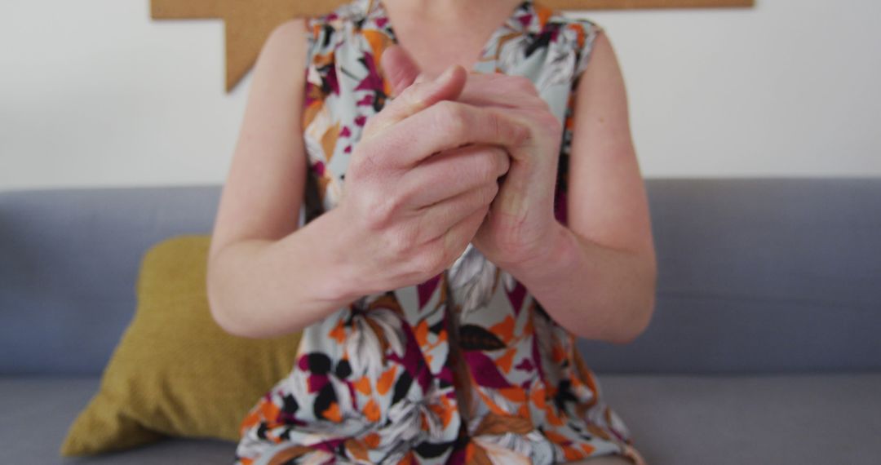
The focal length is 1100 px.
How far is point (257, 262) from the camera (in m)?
1.213
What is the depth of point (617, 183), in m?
1.305
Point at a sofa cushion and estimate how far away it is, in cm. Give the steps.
Location: (177, 362)
Edges: (119, 449), (209, 236)
Size in pixels = √((209 − 119)² + (449 − 236)²) = 231 px
Real size ≈ 36.0 cm
Depth = focal length × real size / size in pixels = 1100 × 36.0 / 231 = 171.4 cm
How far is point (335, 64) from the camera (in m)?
1.373
